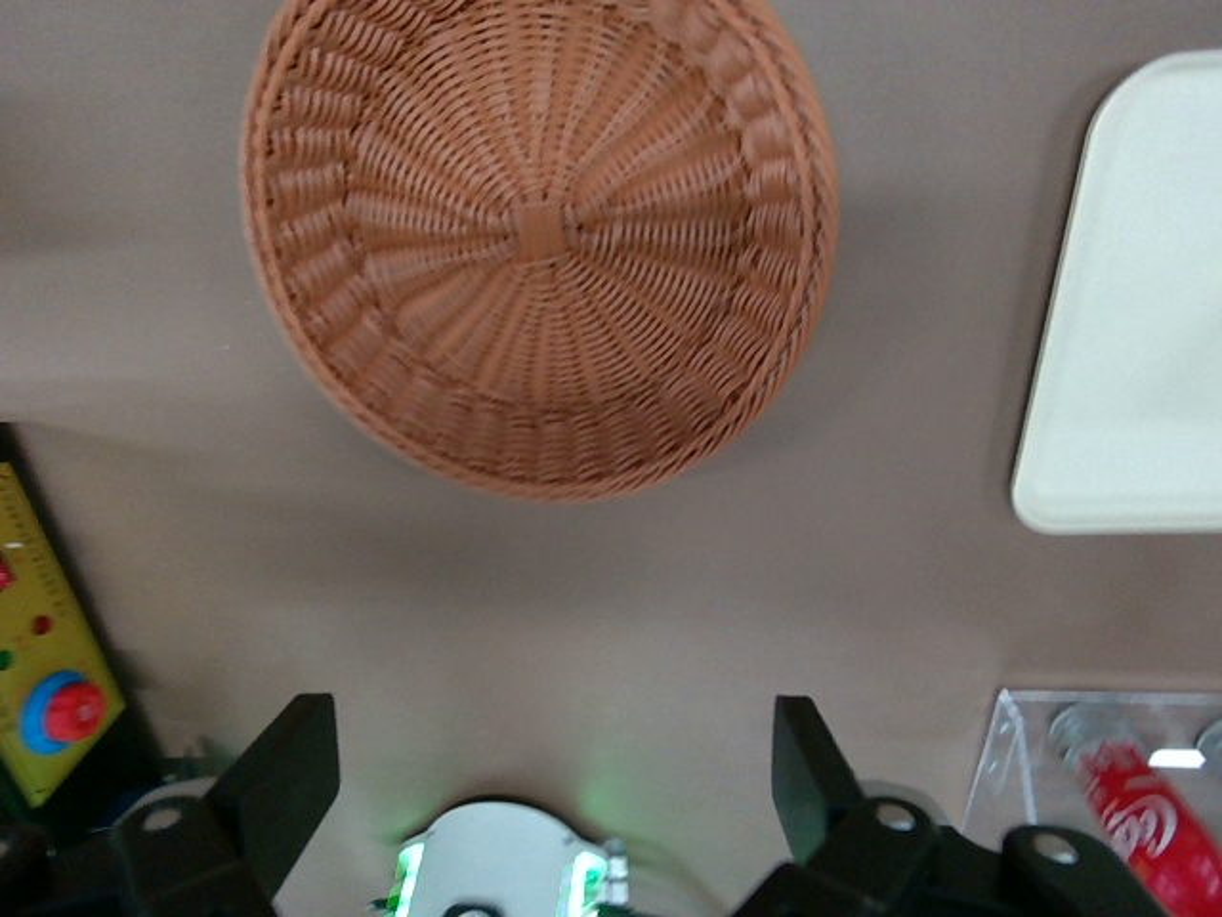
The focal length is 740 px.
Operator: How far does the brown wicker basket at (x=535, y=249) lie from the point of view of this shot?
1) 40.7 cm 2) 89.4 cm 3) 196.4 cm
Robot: 1
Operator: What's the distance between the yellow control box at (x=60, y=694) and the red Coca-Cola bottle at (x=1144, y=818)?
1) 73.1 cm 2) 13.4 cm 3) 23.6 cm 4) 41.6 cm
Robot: 1
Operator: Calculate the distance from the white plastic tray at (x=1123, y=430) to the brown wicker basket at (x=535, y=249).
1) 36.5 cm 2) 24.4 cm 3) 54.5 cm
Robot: 1
